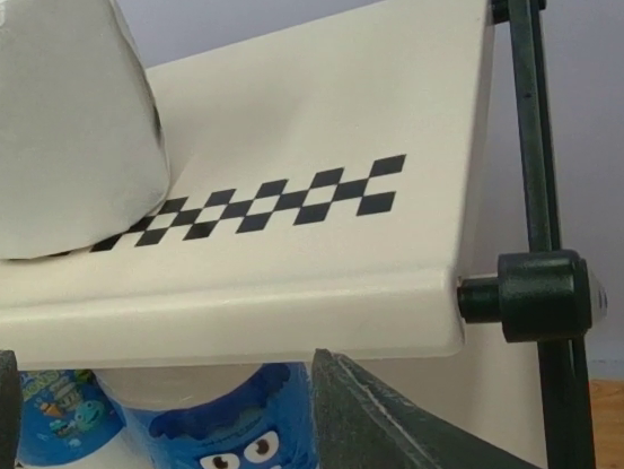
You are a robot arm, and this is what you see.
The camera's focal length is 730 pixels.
the spot at pixel (88, 344) depth:
267 mm
the spot at pixel (349, 394) depth:
118 mm
the spot at pixel (475, 279) depth:
231 mm
the spot at pixel (455, 193) depth:
259 mm
the spot at pixel (323, 405) depth:
135 mm
the spot at pixel (170, 196) depth:
330 mm
camera depth of the spot at pixel (333, 55):
387 mm
